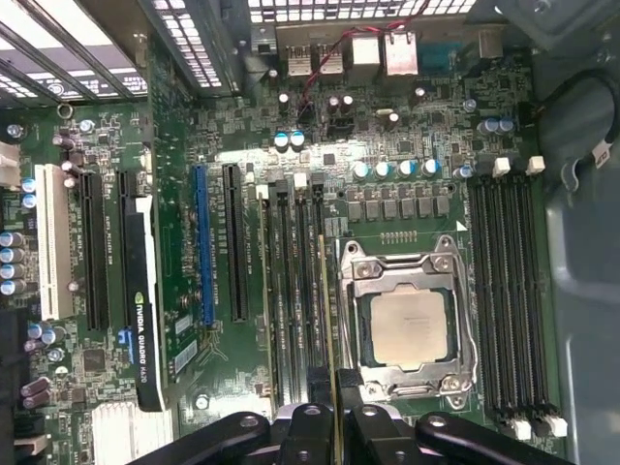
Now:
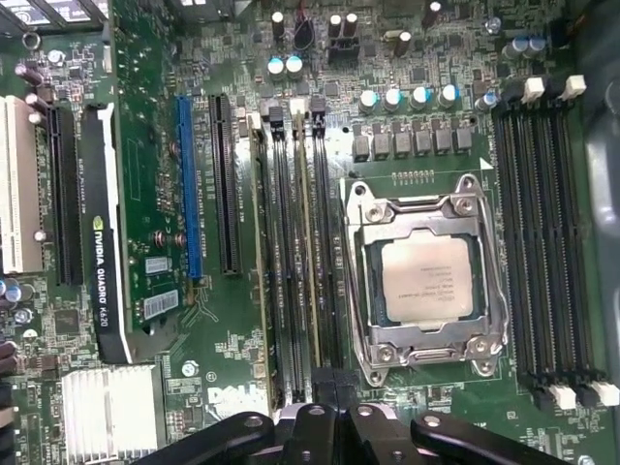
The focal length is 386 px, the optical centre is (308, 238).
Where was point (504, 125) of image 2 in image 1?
[477, 194]
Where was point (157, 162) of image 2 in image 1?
[182, 235]
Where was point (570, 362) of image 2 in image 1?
[528, 398]
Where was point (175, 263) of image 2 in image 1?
[195, 317]
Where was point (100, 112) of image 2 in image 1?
[139, 203]
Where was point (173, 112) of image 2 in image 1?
[192, 182]
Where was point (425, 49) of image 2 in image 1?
[411, 125]
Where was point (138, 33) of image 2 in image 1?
[169, 131]
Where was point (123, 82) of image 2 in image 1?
[160, 180]
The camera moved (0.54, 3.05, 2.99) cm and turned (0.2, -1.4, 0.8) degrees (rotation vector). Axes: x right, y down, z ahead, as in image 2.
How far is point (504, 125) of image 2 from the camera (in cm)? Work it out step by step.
Same point in image 1: (477, 194)
Lens distortion: small
Corrected for the turn = (477, 194) rotated by (-0.2, 1.4, -0.8) degrees = (488, 192)
Disparity in y = 192 − 125 = 67 px
Pixels from centre = 192 − 238 = -46 px
Depth = (focal length × move down − pixels from centre × move ahead) / disparity = (386 × 3.05 − (-46) × 2.99) / 67 = (1177.3 − (-137.54)) / 67 = 1314.84 / 67 = 19.6 cm
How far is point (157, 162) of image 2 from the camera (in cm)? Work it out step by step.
Same point in image 1: (182, 235)
Lens distortion: small
Corrected for the turn = (182, 235) rotated by (-0.2, 1.4, -0.8) degrees = (192, 238)
Disparity in y = 238 − 162 = 76 px
Pixels from centre = 238 − 238 = 0 px
Depth = (focal length × move down − pixels from centre × move ahead) / disparity = (386 × 3.05 − 0 × 2.99) / 76 = (1177.3 − 0) / 76 = 1177.3 / 76 = 15.5 cm
